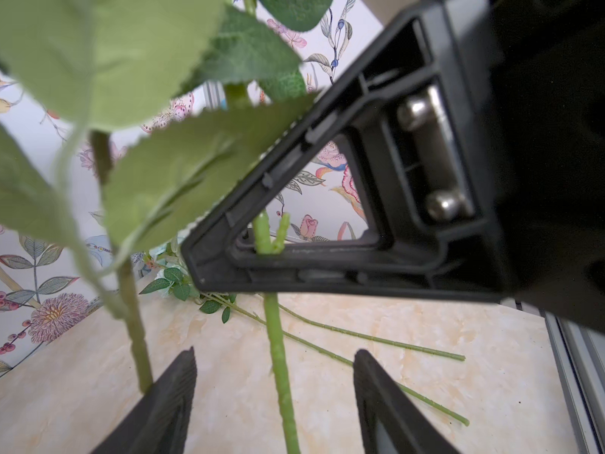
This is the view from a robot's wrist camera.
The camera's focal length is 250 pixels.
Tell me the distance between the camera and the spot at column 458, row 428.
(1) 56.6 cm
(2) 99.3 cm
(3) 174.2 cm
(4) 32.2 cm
4
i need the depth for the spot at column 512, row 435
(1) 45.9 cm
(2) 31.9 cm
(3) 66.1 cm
2
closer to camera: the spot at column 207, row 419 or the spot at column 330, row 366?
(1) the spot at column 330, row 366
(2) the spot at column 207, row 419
2
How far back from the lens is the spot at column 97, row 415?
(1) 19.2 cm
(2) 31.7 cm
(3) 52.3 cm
2
